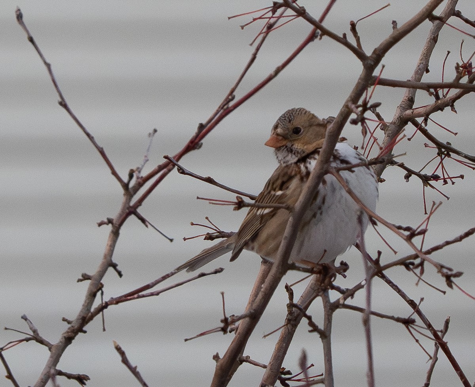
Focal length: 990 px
Operator: When you look at this picture and think about how far things are from the camera, which would you say is nearer, the thin twig located at x=65, y=104 or the bird? Reply in plain English.
Robot: The closer one is the thin twig.
Operator: how big is the brown branch located at x=208, y=129 lengthwise
Roughly is fine. Reply in plain English.
Robot: Somewhere around 6 in.
Operator: Give me a length estimate for the thin twig located at x=65, y=104. Roughly is fine. Reply in plain English.
Robot: Approximately 4 in.
Operator: What's the distance from my viewpoint to the brown branch located at x=208, y=129? Roughly is fine. Reply in plain English.
Robot: Looks like 19 in.
